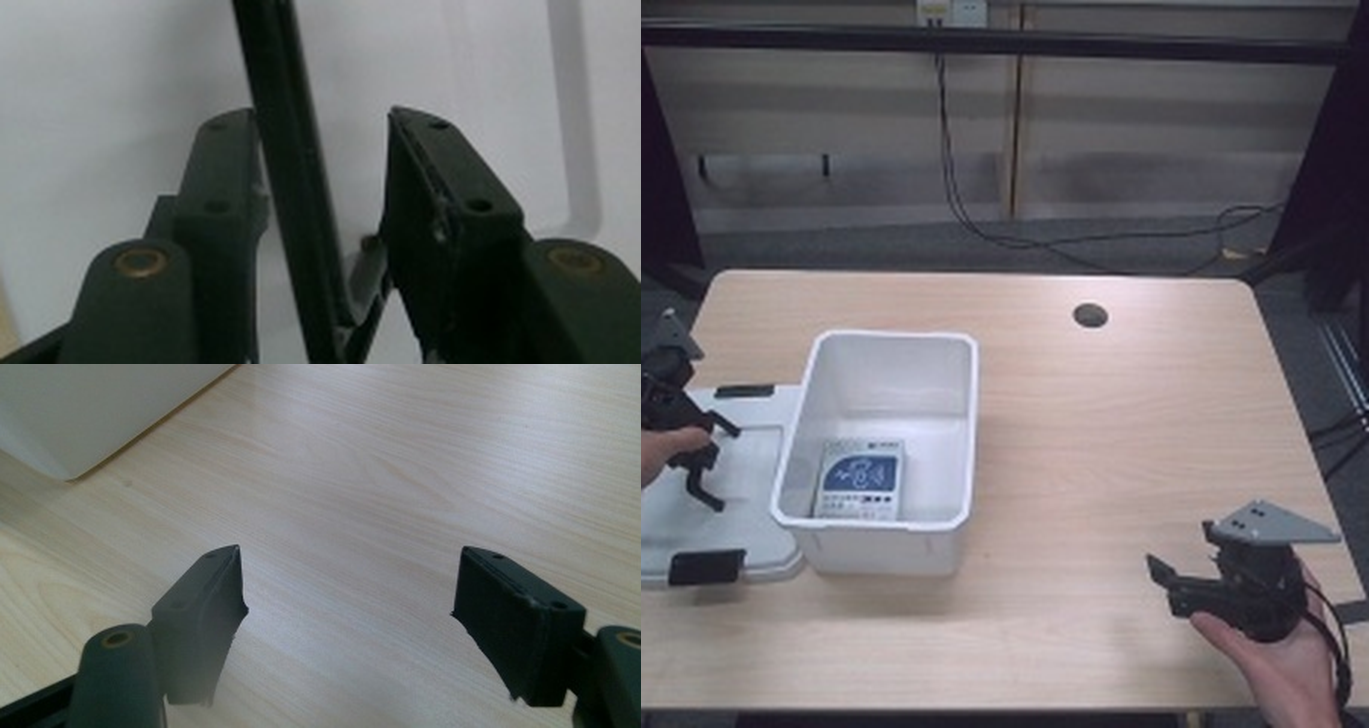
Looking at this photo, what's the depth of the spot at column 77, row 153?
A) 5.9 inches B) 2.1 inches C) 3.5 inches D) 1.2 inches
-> A
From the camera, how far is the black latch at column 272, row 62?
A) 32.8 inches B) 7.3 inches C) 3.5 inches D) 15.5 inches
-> C
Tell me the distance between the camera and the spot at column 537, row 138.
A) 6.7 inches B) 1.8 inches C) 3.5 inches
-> A
